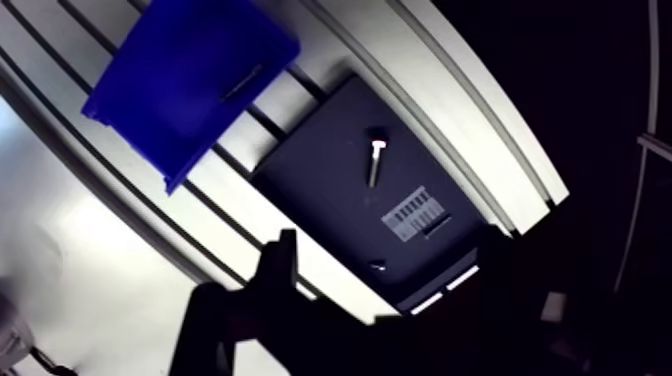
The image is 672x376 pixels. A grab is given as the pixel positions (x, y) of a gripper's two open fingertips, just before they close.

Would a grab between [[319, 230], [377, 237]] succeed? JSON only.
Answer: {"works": false, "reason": "slips"}

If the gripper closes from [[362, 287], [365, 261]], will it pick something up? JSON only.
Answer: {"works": false, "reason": "off_balance"}

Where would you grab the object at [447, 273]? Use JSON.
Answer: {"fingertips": [[349, 279], [379, 270]]}

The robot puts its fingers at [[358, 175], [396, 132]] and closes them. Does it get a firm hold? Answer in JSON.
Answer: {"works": false, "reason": "slips"}

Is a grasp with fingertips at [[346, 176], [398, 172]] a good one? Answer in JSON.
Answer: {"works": true}

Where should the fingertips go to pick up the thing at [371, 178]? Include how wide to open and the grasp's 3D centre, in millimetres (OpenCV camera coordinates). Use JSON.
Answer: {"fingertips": [[348, 149], [401, 164]], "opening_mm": 49, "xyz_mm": [46, -30, 326]}

